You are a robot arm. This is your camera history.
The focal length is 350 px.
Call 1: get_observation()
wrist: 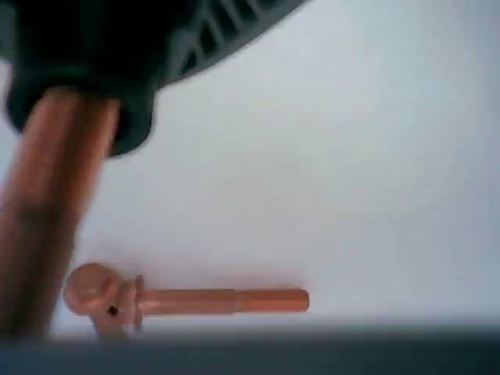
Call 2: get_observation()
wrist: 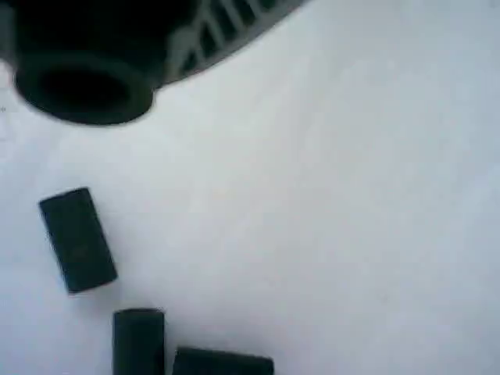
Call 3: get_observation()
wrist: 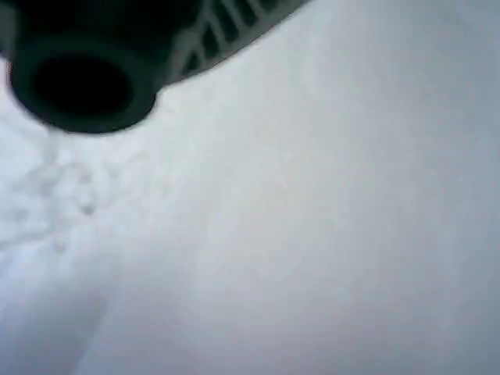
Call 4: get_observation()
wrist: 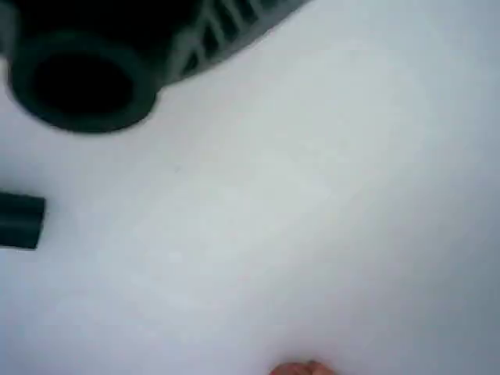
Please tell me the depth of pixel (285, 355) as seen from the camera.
I'd say 8 inches.
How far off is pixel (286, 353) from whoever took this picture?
It's 8 inches away.
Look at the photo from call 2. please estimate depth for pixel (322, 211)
It's about 11 inches away.
